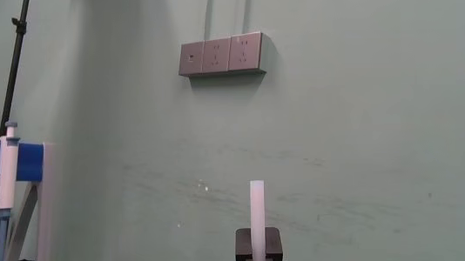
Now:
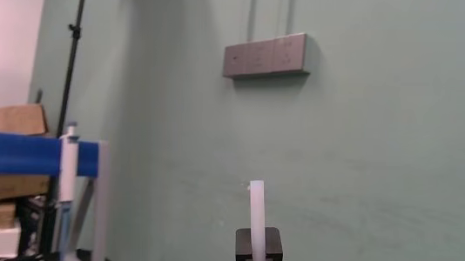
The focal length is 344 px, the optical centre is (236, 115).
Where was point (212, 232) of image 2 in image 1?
[168, 235]
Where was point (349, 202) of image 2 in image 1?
[305, 200]
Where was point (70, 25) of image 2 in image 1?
[13, 19]
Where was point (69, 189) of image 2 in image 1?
[7, 195]
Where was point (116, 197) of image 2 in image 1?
[67, 203]
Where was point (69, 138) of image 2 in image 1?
[8, 140]
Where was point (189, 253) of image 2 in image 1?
[145, 258]
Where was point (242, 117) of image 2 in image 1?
[199, 117]
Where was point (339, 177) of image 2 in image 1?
[295, 175]
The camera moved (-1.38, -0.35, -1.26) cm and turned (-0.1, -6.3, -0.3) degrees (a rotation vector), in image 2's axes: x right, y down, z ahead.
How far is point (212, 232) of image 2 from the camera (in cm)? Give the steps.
Same point in image 1: (168, 235)
Lens distortion: small
Without the rotation = (168, 235) rotated by (0.1, 6.3, 0.3) degrees = (206, 232)
Parallax in x = 206 − 212 = -6 px, too small to triangulate
Estimated depth ≈ 95.1 cm
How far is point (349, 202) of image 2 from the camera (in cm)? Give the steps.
Same point in image 1: (305, 200)
Lens distortion: small
Without the rotation = (305, 200) rotated by (0.1, 6.3, 0.3) degrees = (345, 202)
Parallax in x = 345 − 349 = -4 px, too small to triangulate
Estimated depth ≈ 69.3 cm
